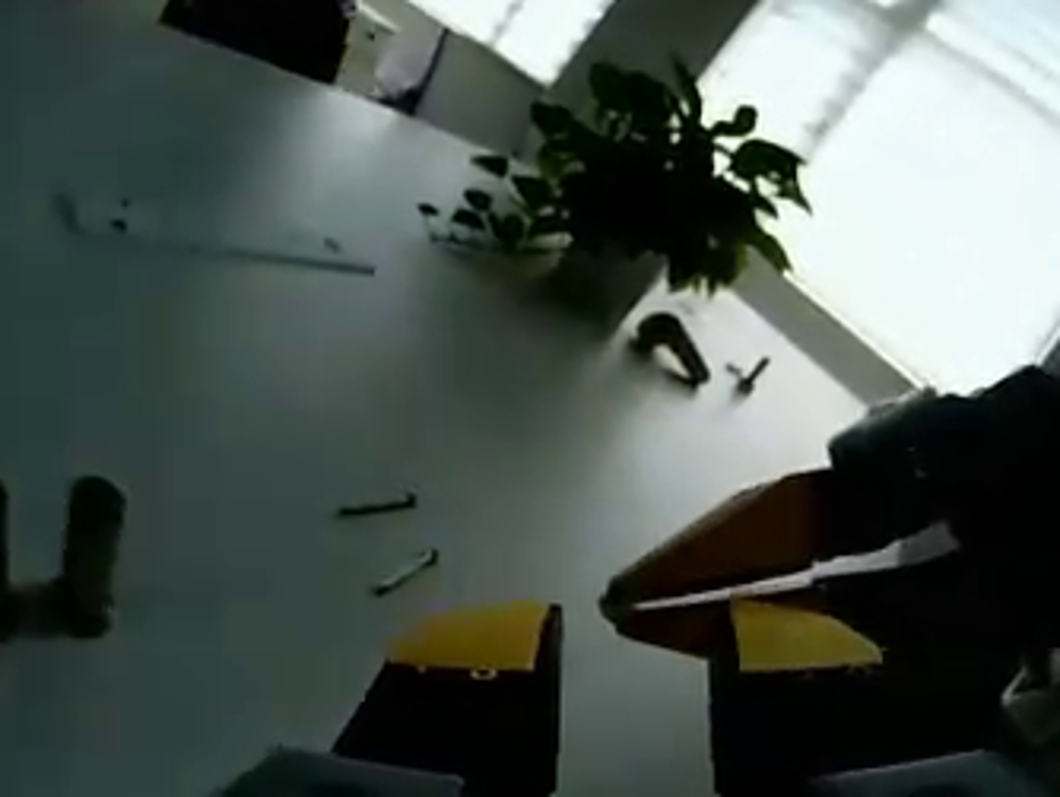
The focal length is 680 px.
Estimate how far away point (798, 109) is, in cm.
257.3
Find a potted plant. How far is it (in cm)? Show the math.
Location: (645, 192)
Opposite edges: (541, 140), (788, 264)
Span in pixels = √((788 - 541)² + (264 - 140)²) = 276 px
True span ≈ 36.8 cm
Distance from the camera = focal length · true span / span in pixels = 680 · 36.8 / 276 = 90.7 cm
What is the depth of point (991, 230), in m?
2.214
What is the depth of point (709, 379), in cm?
95.2
